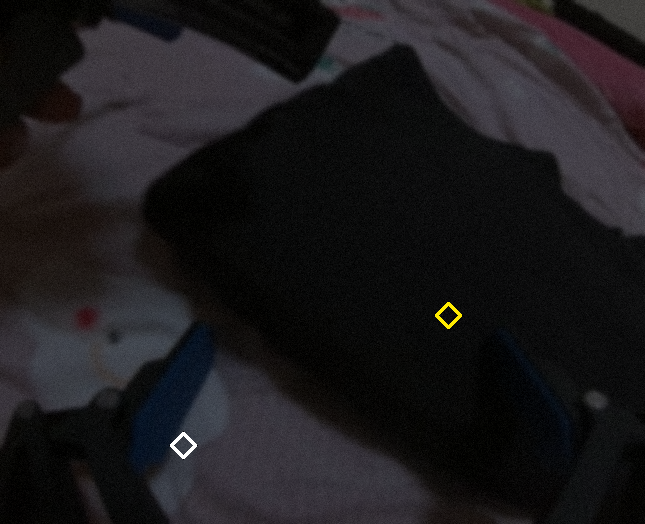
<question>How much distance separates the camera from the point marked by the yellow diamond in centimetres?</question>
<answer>12.0 centimetres.</answer>
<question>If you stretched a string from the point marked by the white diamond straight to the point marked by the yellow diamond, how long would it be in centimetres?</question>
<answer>Approximately 10.3 centimetres.</answer>
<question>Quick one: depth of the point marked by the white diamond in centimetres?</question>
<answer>About 9.1 centimetres.</answer>
